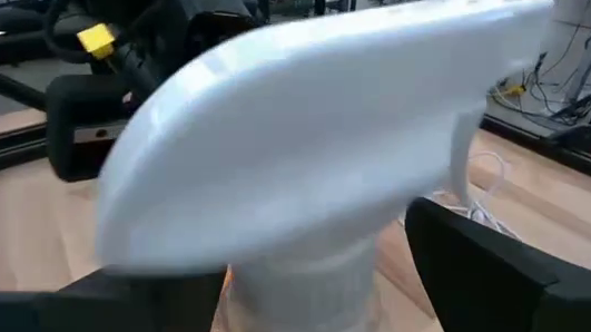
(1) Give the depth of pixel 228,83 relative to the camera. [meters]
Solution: Roughly 0.058 m.
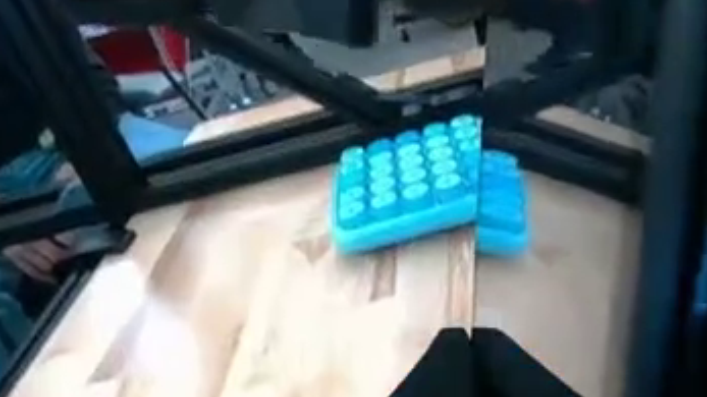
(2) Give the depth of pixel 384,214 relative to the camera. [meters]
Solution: Roughly 0.384 m.
